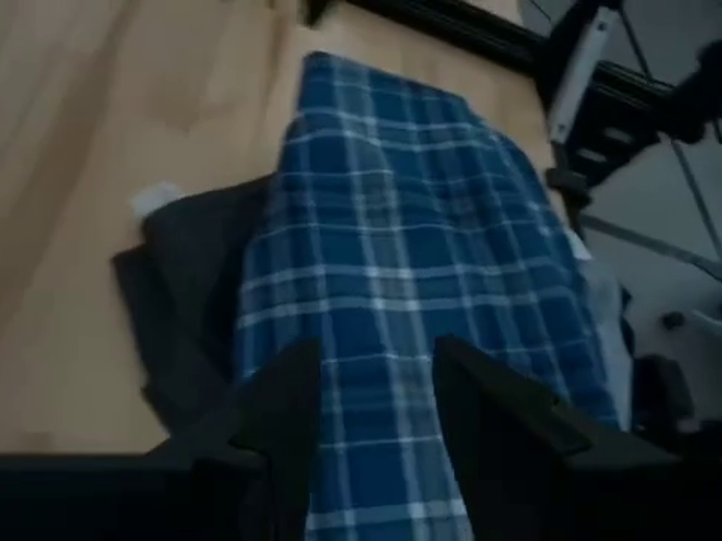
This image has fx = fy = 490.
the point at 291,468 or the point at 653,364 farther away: the point at 653,364
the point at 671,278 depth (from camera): 80.5 inches
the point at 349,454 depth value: 7.6 inches
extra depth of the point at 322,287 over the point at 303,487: 5.9 inches
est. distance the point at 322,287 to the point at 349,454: 3.0 inches
